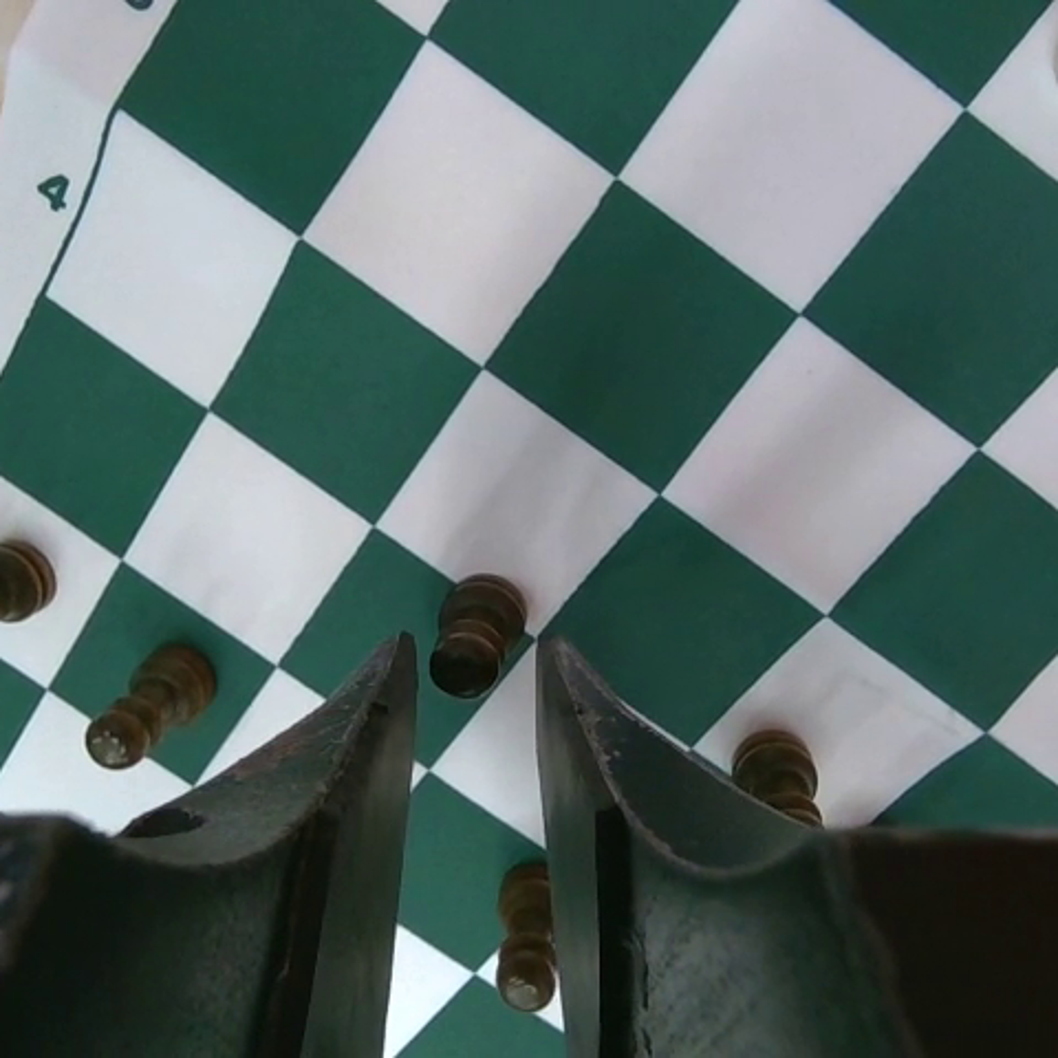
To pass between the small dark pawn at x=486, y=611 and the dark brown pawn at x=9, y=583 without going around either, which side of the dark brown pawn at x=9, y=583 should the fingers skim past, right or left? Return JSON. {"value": "right"}
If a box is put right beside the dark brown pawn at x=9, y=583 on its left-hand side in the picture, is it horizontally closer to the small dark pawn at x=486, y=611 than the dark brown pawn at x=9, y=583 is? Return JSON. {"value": "no"}
